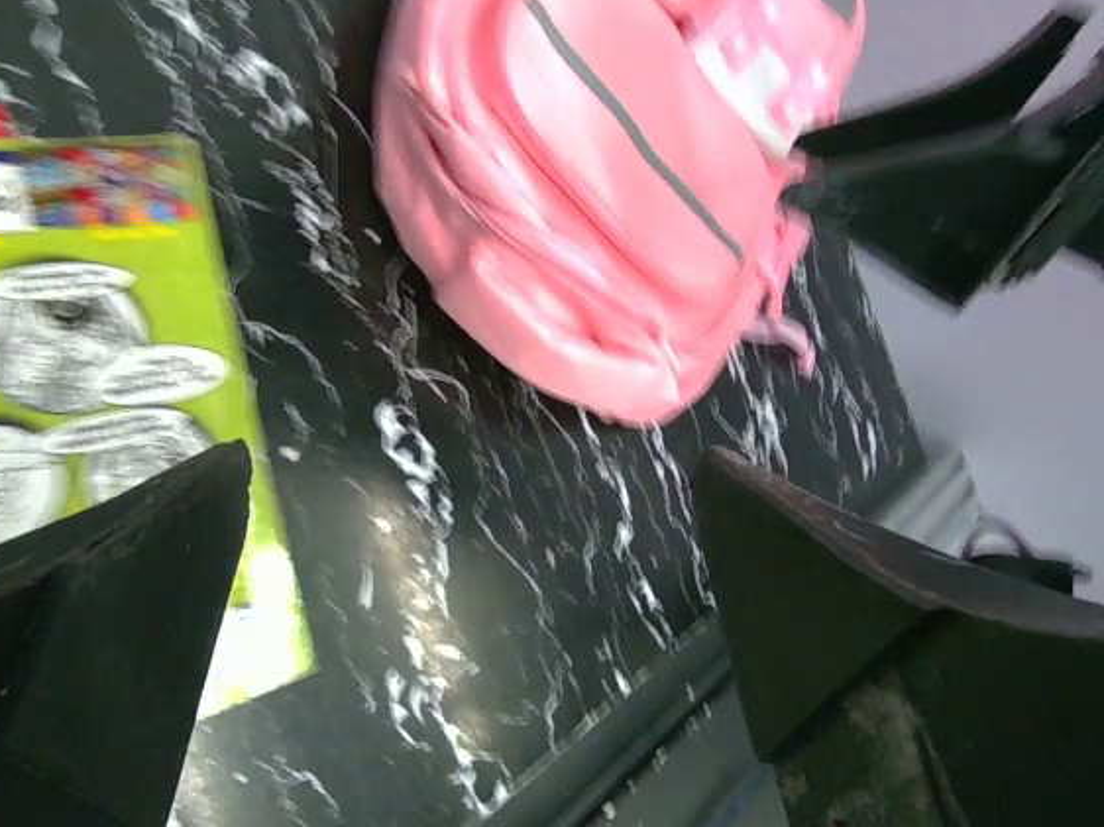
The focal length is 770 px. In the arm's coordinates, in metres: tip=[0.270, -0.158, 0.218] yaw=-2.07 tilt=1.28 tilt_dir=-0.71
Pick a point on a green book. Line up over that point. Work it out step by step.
Green book: pixel (46, 354)
Going straight down, the gripper lands at: (169, 546)
Offset right in the picture ≈ -0.063 m
Offset up in the picture ≈ 0.049 m
Picture right, in the arm's axes = (cos(yaw), sin(yaw)) = (cos(-2.07), sin(-2.07)) = (-0.479, -0.878)
Picture up, in the arm's axes = (-sin(yaw), cos(yaw)) = (0.878, -0.479)
Move = offset right × picture right + offset up × picture up = -0.063 × (-0.479, -0.878) + 0.049 × (0.878, -0.479) = (0.073, 0.032) m
New position = tip + move = (0.270, -0.158) + (0.073, 0.032) = (0.343, -0.126) m
Length of the move = √(0.073² + 0.032²) = 0.080 m
Lined up before moving (within 0.02 m)? 0.080 ≥ 0.02, so no
